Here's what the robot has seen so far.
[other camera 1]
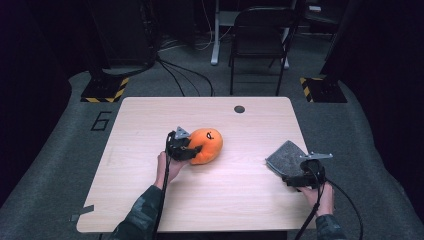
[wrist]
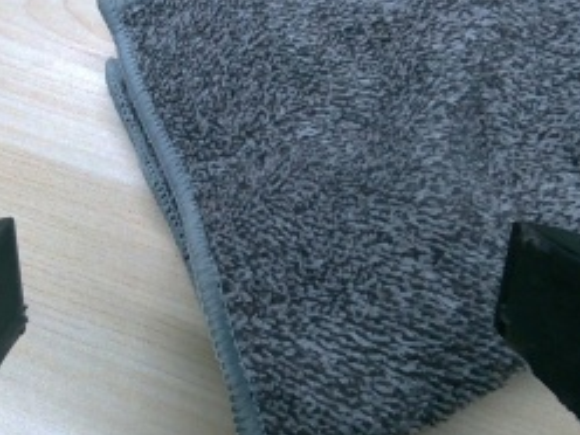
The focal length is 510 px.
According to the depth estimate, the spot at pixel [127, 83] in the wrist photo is 0.149 m from the camera.
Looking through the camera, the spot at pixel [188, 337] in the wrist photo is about 0.141 m away.
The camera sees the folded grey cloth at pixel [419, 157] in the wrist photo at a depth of 0.132 m.
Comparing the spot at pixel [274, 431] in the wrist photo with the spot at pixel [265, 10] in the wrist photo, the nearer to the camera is the spot at pixel [274, 431] in the wrist photo.
